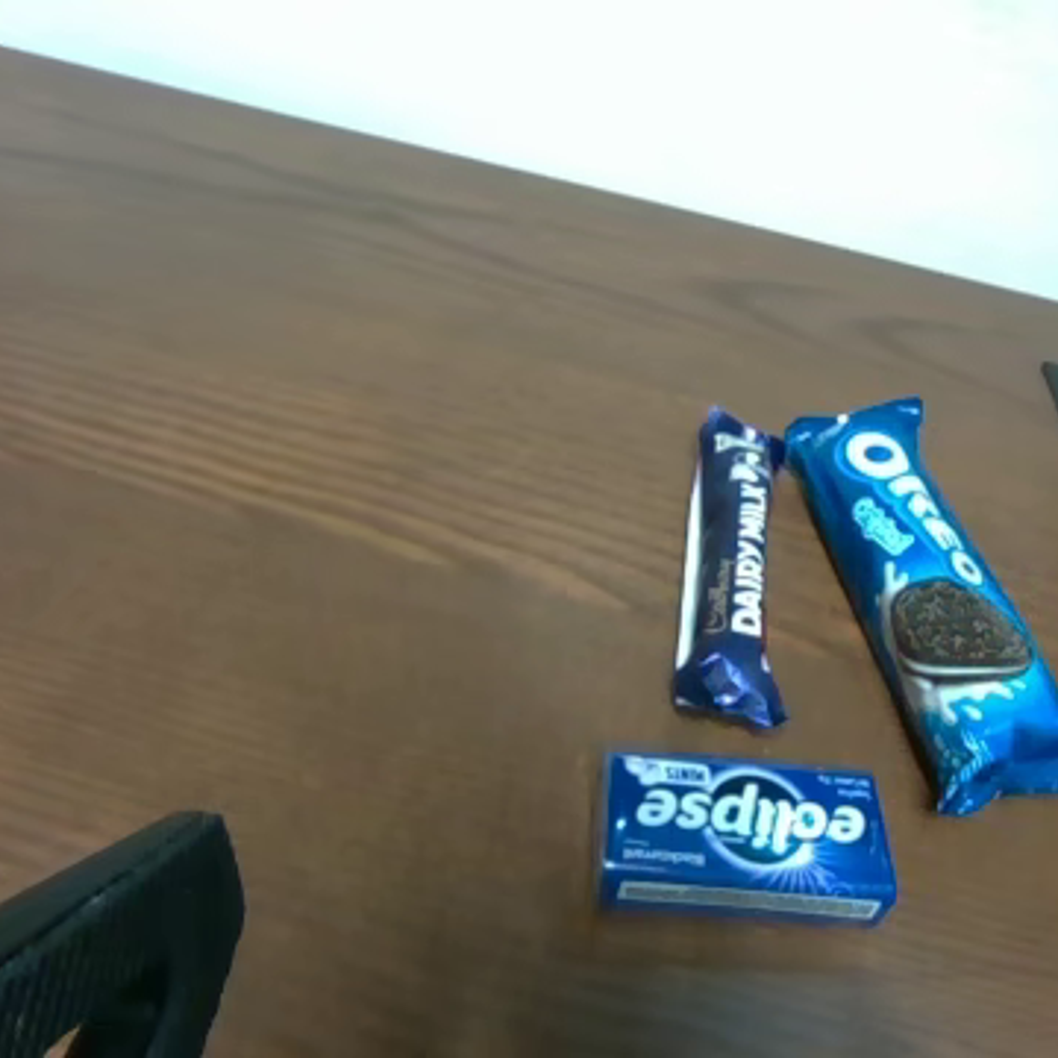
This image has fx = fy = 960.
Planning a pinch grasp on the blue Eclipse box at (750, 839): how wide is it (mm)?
approximately 39 millimetres
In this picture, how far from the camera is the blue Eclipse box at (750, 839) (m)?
approximately 0.246 metres
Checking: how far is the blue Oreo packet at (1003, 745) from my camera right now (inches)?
approximately 10.6 inches
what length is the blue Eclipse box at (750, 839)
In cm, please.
approximately 7.5 centimetres
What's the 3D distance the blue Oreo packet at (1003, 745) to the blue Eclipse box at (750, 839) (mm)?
approximately 80 millimetres
